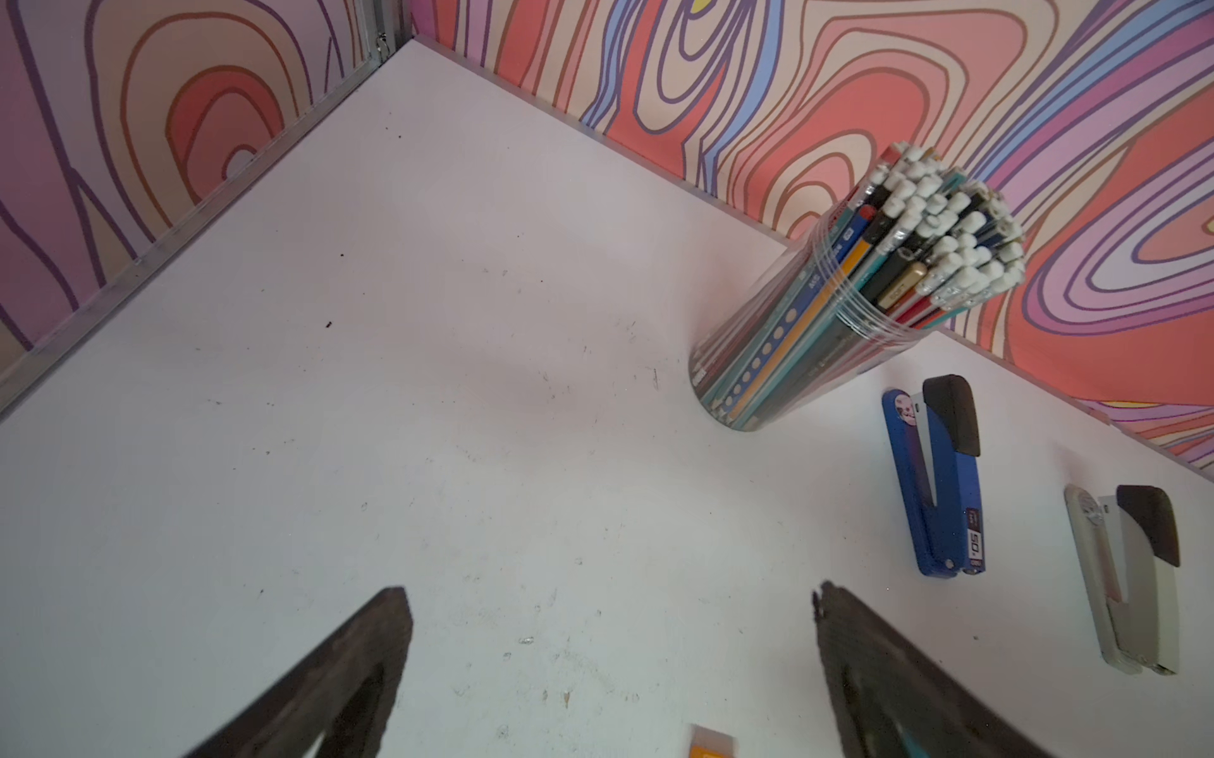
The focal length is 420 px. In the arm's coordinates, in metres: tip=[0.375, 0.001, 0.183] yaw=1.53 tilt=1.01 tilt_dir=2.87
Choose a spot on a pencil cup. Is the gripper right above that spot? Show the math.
Pencil cup: pixel (807, 335)
Where the gripper would land: (505, 617)
Gap right in the picture: about 0.137 m
Gap up in the picture: about 0.131 m
Picture right, in the arm's axes = (cos(yaw), sin(yaw)) = (cos(1.53), sin(1.53)) = (0.041, 0.999)
Picture up, in the arm's axes = (-sin(yaw), cos(yaw)) = (-0.999, 0.041)
Move = gap right * picture right + gap up * picture up = 0.137 * (0.041, 0.999) + 0.131 * (-0.999, 0.041) = (-0.125, 0.142) m
Goal = tip + move = (0.375, 0.001) + (-0.125, 0.142) = (0.250, 0.143) m
Distance to move = sqrt((-0.125)^2 + 0.142^2) = 0.189 m
Lined up (within 0.02 m)? 0.189 >= 0.02, so no
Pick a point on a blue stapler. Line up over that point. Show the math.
Blue stapler: pixel (929, 419)
Where the gripper would land: (505, 617)
Gap right in the picture: about 0.330 m
Gap up in the picture: about 0.137 m
Picture right, in the arm's axes = (cos(yaw), sin(yaw)) = (cos(1.53), sin(1.53)) = (0.041, 0.999)
Picture up, in the arm's axes = (-sin(yaw), cos(yaw)) = (-0.999, 0.041)
Move = gap right * picture right + gap up * picture up = 0.330 * (0.041, 0.999) + 0.137 * (-0.999, 0.041) = (-0.123, 0.335) m
Goal = tip + move = (0.375, 0.001) + (-0.123, 0.335) = (0.252, 0.336) m
Distance to move = sqrt((-0.123)^2 + 0.335^2) = 0.357 m
Lined up before moving (within 0.02 m)? 0.357 >= 0.02, so no
